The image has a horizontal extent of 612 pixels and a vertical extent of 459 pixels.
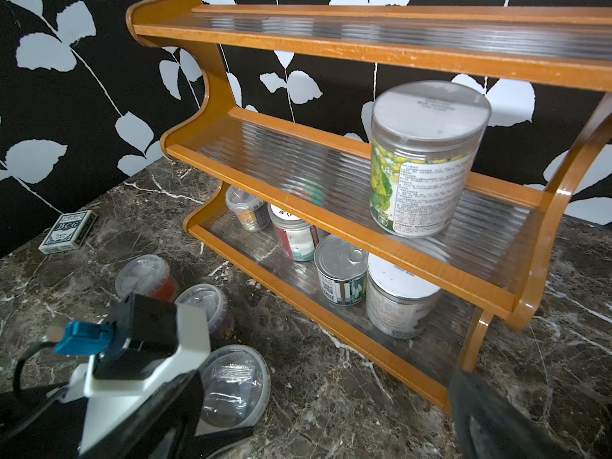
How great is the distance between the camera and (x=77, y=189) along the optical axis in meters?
0.668

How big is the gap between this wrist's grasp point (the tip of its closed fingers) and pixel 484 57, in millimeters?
171

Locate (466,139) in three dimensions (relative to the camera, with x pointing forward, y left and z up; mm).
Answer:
(168, -109, 56)

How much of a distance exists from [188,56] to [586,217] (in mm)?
979

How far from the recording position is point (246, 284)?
1.402ft

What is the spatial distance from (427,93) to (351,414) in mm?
315

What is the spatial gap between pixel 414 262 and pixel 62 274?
24.42 inches

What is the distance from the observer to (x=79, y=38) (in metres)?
0.589

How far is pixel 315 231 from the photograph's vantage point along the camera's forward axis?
380 millimetres

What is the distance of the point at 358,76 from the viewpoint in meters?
0.525

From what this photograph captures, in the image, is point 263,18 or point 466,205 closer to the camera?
point 466,205

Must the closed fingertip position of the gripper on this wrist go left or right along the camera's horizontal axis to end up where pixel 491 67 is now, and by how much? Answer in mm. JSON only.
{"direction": "right", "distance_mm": 94}

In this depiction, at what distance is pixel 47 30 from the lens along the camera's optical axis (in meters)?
0.553

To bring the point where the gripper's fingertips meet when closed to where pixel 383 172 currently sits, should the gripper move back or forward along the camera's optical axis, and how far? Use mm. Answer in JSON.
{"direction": "forward", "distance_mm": 117}

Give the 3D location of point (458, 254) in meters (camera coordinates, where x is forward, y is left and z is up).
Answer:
(0.221, -0.137, -0.021)

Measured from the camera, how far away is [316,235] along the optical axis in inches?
15.19

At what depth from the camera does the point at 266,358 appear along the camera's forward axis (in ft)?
1.129

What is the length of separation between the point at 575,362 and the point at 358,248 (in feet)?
0.924

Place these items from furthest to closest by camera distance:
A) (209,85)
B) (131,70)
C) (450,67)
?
1. (131,70)
2. (209,85)
3. (450,67)

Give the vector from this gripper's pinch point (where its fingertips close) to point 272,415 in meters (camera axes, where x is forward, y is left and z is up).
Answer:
(0.209, 0.045, -0.152)

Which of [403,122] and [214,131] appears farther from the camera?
[214,131]

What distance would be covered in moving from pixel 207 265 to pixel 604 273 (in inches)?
24.06

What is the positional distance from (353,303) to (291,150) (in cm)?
21.9

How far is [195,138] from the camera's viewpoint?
0.433 meters

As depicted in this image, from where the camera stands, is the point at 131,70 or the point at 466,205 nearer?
the point at 466,205

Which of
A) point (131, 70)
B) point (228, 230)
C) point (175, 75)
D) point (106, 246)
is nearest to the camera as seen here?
point (228, 230)

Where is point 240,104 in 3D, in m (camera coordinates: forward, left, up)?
(0.816, 0.198, 0.358)
